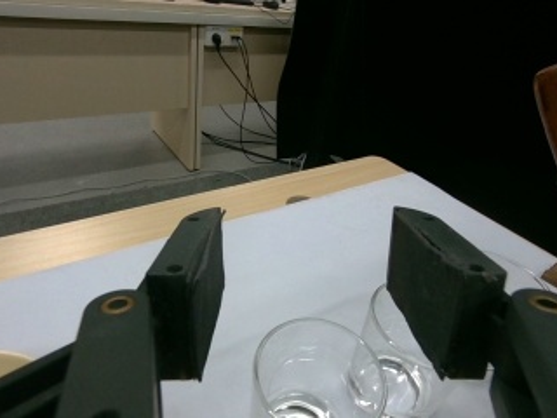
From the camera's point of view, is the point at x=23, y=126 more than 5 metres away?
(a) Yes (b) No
b
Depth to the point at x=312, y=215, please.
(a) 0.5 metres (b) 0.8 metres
a
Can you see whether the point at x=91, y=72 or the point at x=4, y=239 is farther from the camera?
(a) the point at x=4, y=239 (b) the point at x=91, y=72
b
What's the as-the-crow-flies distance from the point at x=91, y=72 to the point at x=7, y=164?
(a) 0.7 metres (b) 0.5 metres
a
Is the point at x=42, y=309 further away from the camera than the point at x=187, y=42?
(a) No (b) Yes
a
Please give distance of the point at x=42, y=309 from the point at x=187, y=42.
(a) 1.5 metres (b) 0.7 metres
a
